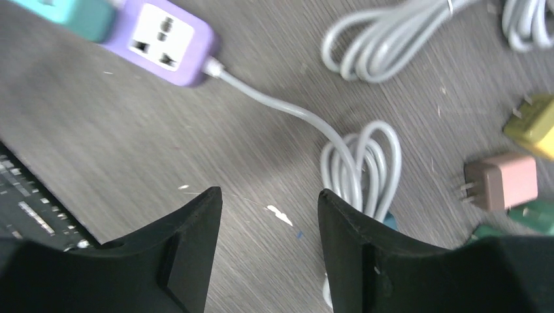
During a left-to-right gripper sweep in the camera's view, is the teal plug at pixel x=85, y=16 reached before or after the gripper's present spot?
before
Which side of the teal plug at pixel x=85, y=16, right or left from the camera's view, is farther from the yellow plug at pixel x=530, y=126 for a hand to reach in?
left
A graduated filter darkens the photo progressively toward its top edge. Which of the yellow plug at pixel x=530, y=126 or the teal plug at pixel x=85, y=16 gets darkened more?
the teal plug
